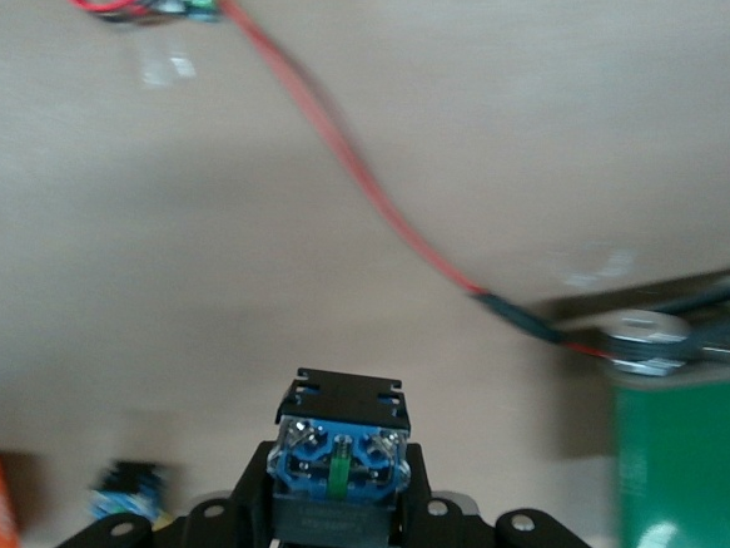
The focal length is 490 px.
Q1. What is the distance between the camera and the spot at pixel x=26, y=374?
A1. Estimated at 29.2 cm.

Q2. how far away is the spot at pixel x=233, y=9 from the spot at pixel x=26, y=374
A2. Somewhere around 24.1 cm.

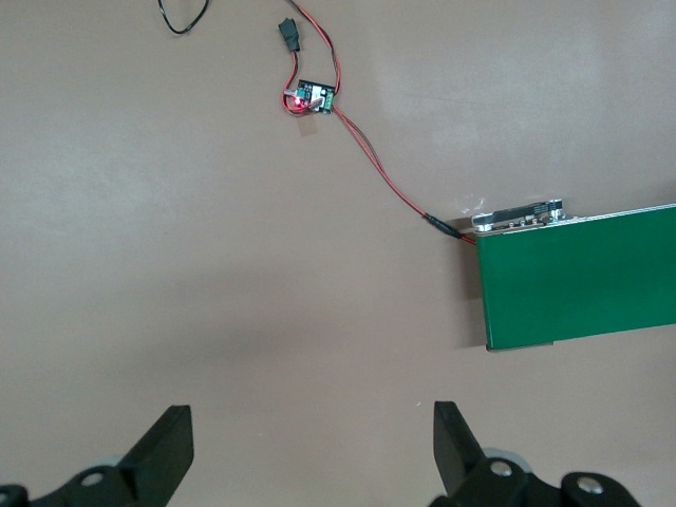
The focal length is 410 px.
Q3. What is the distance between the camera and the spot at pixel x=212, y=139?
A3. Estimated at 55.6 cm.

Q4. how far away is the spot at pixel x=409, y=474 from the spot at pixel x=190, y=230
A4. Somewhere around 50.0 cm.

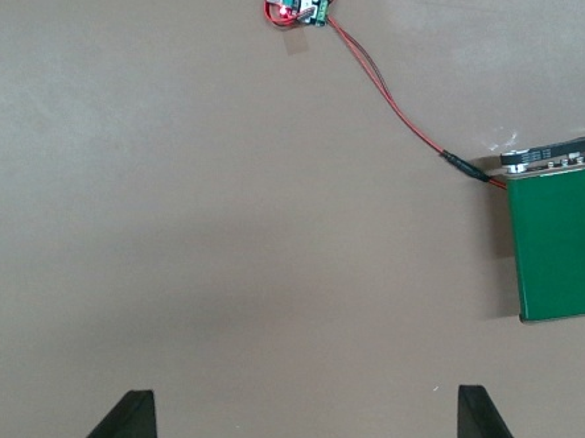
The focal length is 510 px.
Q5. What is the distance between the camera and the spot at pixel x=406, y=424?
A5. Estimated at 62.2 cm.

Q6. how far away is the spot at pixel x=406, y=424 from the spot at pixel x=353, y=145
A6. Somewhere around 34.6 cm.

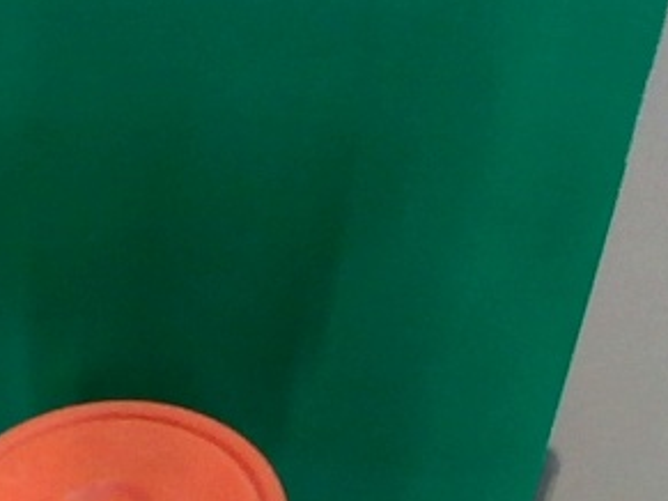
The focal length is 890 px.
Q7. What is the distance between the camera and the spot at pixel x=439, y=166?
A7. Estimated at 19.2 cm.

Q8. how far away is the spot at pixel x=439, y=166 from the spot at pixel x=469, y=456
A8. Somewhere around 7.0 cm.

